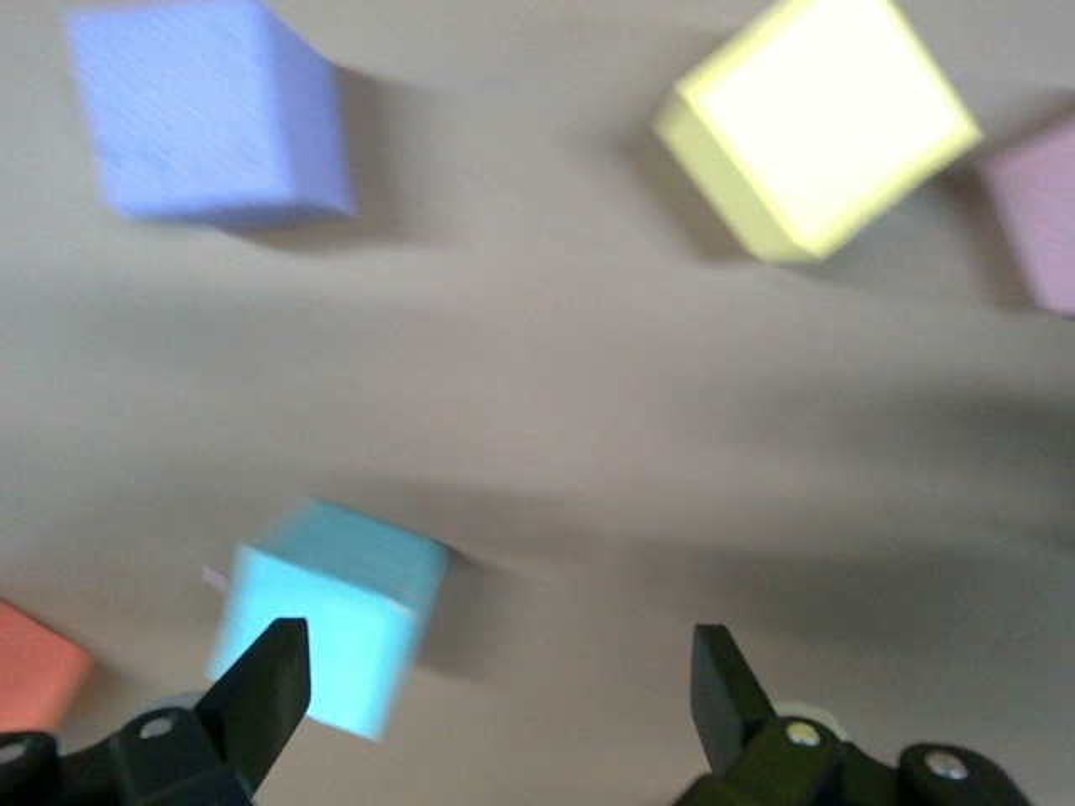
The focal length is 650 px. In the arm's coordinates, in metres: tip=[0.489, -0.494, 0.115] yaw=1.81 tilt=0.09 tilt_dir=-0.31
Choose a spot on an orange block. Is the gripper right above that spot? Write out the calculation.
Orange block: pixel (42, 667)
Spot straight below the gripper: (532, 506)
Error right in the picture ≈ -0.221 m
Error up in the picture ≈ -0.070 m
Picture right, in the arm's axes = (cos(yaw), sin(yaw)) = (cos(1.81), sin(1.81)) = (-0.237, 0.972)
Picture up, in the arm's axes = (-sin(yaw), cos(yaw)) = (-0.972, -0.237)
Move = error right × picture right + error up × picture up = -0.221 × (-0.237, 0.972) + (-0.070) × (-0.972, -0.237) = (0.120, -0.198) m
Goal = tip + move = (0.489, -0.494) + (0.120, -0.198) = (0.609, -0.692) m
Length of the move = √(0.120² + (-0.198)²) = 0.232 m
Lined up (within 0.02 m)? 0.232 ≥ 0.02, so no
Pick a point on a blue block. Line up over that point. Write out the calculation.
Blue block: pixel (214, 121)
Spot straight below the gripper: (532, 506)
Error right in the picture ≈ -0.093 m
Error up in the picture ≈ 0.146 m
Picture right, in the arm's axes = (cos(yaw), sin(yaw)) = (cos(1.81), sin(1.81)) = (-0.237, 0.972)
Picture up, in the arm's axes = (-sin(yaw), cos(yaw)) = (-0.972, -0.237)
Move = error right × picture right + error up × picture up = -0.093 × (-0.237, 0.972) + 0.146 × (-0.972, -0.237) = (-0.120, -0.125) m
Goal = tip + move = (0.489, -0.494) + (-0.120, -0.125) = (0.369, -0.619) m
Length of the move = √((-0.120)² + (-0.125)²) = 0.173 m
Already lined up (within 0.02 m)? 0.173 ≥ 0.02, so no
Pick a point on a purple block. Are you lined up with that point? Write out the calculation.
Purple block: pixel (1032, 175)
Spot straight below the gripper: (532, 506)
Error right in the picture ≈ 0.184 m
Error up in the picture ≈ 0.131 m
Picture right, in the arm's axes = (cos(yaw), sin(yaw)) = (cos(1.81), sin(1.81)) = (-0.237, 0.972)
Picture up, in the arm's axes = (-sin(yaw), cos(yaw)) = (-0.972, -0.237)
Move = error right × picture right + error up × picture up = 0.184 × (-0.237, 0.972) + 0.131 × (-0.972, -0.237) = (-0.171, 0.148) m
Goal = tip + move = (0.489, -0.494) + (-0.171, 0.148) = (0.318, -0.346) m
Length of the move = √((-0.171)² + 0.148²) = 0.226 m
Lined up (within 0.02 m)? 0.226 ≥ 0.02, so no
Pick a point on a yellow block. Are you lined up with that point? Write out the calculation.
Yellow block: pixel (823, 113)
Spot straight below the gripper: (532, 506)
Error right in the picture ≈ 0.095 m
Error up in the picture ≈ 0.144 m
Picture right, in the arm's axes = (cos(yaw), sin(yaw)) = (cos(1.81), sin(1.81)) = (-0.237, 0.972)
Picture up, in the arm's axes = (-sin(yaw), cos(yaw)) = (-0.972, -0.237)
Move = error right × picture right + error up × picture up = 0.095 × (-0.237, 0.972) + 0.144 × (-0.972, -0.237) = (-0.162, 0.058) m
Goal = tip + move = (0.489, -0.494) + (-0.162, 0.058) = (0.327, -0.436) m
Length of the move = √((-0.162)² + 0.058²) = 0.172 m
Lined up (within 0.02 m)? 0.172 ≥ 0.02, so no
